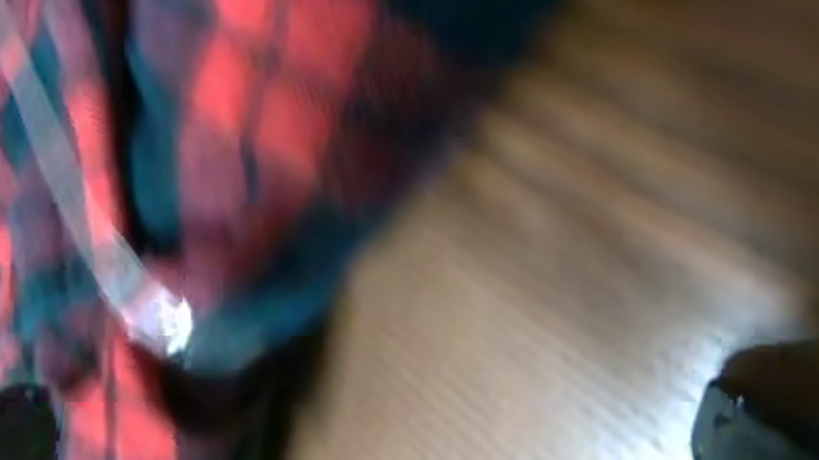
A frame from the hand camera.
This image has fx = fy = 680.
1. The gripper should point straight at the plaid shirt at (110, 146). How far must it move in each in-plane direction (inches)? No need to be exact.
2 inches to the left and 1 inch up should do it.
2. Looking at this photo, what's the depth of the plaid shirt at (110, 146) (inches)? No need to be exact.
Its depth is about 5 inches.
